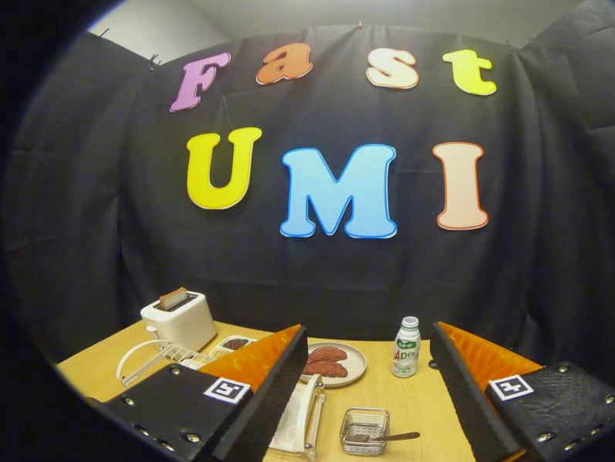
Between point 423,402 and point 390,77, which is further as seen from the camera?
point 390,77

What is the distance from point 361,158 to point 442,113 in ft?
1.037

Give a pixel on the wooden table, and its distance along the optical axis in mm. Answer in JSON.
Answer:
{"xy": [418, 410], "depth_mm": 357}

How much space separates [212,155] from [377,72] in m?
0.645

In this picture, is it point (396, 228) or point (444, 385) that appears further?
point (396, 228)

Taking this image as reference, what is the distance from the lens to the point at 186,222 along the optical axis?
0.844 m

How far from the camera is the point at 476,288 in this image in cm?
62.8

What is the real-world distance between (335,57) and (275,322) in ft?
3.487

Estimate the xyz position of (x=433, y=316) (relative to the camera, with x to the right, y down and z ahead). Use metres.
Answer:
(0.371, 0.308, 0.666)

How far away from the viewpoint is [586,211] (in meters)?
0.369

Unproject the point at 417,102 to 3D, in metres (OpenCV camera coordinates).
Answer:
(0.316, -0.469, 0.641)

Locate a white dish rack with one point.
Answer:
(304,419)

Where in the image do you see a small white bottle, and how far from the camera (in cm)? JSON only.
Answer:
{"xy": [406, 347], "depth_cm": 46.1}

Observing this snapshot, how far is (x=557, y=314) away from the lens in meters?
0.439

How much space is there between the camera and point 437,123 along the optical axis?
0.630 metres

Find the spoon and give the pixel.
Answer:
[393,437]

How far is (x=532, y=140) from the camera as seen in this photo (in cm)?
52.8

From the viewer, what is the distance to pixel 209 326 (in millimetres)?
703

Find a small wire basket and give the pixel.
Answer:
(364, 428)

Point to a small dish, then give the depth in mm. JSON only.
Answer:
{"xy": [233, 342], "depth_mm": 684}

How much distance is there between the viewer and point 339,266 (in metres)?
0.725

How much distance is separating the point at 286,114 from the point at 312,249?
0.495 m
